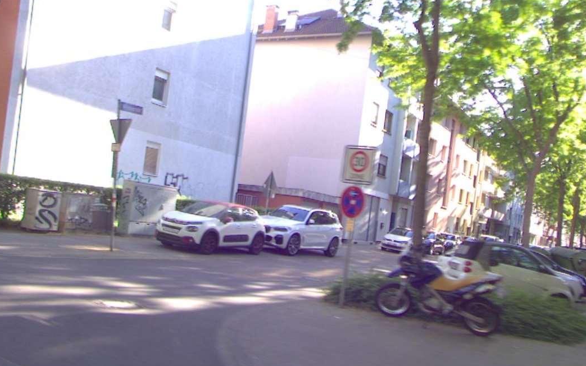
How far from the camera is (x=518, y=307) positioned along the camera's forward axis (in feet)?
32.2

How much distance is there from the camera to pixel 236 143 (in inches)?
1059

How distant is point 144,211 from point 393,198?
23854 millimetres

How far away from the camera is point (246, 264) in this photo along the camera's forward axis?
1536 cm

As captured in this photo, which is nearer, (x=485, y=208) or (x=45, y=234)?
(x=45, y=234)

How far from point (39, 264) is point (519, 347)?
26.9 feet

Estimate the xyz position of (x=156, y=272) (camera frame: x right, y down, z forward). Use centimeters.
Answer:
(-281, 178, 1126)

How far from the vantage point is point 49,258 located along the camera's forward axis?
10.8 metres

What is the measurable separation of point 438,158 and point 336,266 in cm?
2942

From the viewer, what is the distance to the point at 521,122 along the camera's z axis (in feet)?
83.7

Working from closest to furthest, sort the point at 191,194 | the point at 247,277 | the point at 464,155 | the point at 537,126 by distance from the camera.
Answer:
the point at 247,277, the point at 191,194, the point at 537,126, the point at 464,155

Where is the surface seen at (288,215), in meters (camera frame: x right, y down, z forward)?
(-0.19, 1.29, 22.01)

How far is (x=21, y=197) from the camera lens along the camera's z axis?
14284mm

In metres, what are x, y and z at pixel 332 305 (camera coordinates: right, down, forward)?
(0.74, 2.23, 10.37)

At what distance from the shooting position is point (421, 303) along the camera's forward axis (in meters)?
9.34

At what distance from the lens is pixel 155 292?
895 centimetres

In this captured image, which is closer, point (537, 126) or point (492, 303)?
point (492, 303)

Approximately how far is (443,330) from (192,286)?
15.0 ft

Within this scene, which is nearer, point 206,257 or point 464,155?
point 206,257

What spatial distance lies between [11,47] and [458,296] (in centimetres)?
1499

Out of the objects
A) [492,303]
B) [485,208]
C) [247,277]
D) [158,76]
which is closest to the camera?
[492,303]

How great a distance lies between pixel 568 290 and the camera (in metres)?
12.4

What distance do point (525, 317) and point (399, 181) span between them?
2823 cm
